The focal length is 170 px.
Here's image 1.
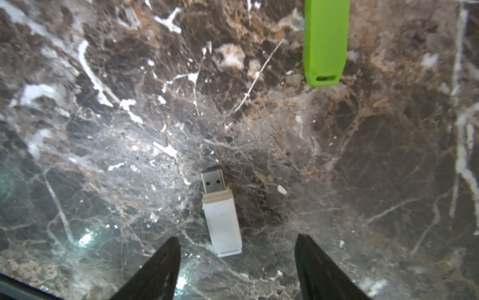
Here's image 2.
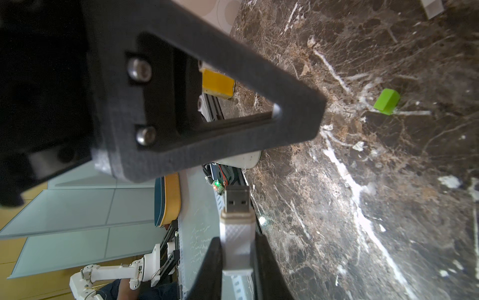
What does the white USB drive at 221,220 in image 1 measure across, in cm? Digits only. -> 1.9
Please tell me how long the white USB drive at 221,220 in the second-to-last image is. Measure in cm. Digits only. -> 5.4
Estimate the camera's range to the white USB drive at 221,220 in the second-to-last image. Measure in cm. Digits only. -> 9.9
